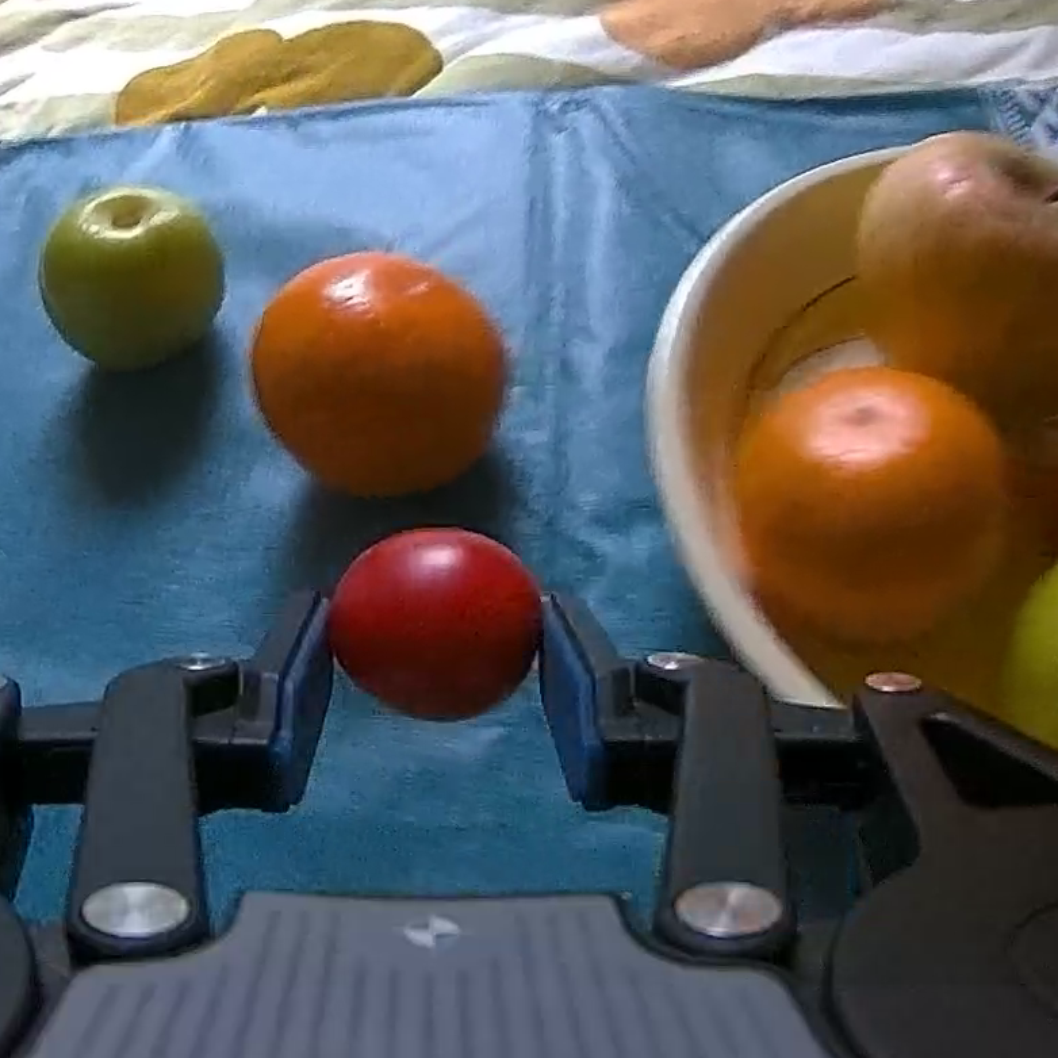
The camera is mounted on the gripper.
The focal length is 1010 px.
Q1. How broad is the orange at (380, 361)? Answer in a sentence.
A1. My estimate is 6.0 cm.

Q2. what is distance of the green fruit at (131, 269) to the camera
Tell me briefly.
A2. Depth: 26.0 cm.

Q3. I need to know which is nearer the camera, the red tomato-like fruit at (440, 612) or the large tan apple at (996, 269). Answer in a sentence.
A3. That's the red tomato-like fruit.

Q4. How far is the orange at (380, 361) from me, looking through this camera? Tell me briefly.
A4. 22.1 cm.

